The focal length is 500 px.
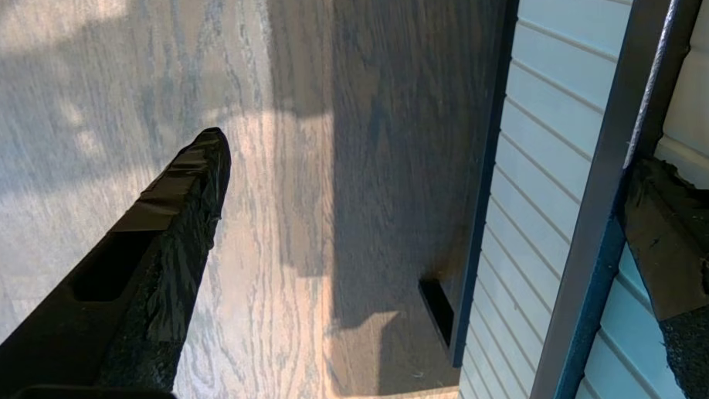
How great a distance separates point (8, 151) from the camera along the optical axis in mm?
353

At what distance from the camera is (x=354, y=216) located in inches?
16.57

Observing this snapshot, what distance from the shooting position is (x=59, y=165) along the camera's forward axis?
36.3cm

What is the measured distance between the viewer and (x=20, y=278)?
401 mm

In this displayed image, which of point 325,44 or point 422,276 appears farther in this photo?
point 422,276

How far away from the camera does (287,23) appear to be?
0.337 meters

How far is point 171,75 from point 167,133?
0.043 m

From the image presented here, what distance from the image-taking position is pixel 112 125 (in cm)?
35.6

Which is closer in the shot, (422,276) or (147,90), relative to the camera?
(147,90)

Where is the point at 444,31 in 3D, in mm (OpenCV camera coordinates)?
(65, -122, 352)

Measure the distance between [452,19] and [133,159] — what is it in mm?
255

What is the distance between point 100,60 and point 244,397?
34.4 centimetres

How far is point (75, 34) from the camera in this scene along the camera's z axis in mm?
323

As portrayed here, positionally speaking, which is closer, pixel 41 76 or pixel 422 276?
pixel 41 76

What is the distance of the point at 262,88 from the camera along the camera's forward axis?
356mm

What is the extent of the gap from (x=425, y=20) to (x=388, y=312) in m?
0.273

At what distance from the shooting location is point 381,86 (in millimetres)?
367

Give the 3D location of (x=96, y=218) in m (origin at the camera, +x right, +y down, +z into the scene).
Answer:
(-0.199, 0.014, 0.388)

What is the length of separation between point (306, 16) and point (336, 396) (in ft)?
1.260

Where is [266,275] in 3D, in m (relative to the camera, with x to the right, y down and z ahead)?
(-0.076, 0.066, 0.437)

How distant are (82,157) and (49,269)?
0.104m
